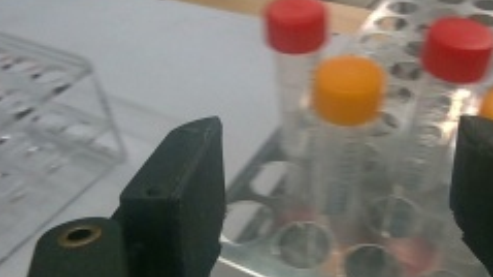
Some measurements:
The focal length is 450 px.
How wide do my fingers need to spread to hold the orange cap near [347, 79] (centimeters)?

1.9 cm

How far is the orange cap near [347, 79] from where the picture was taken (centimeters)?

12.5 cm

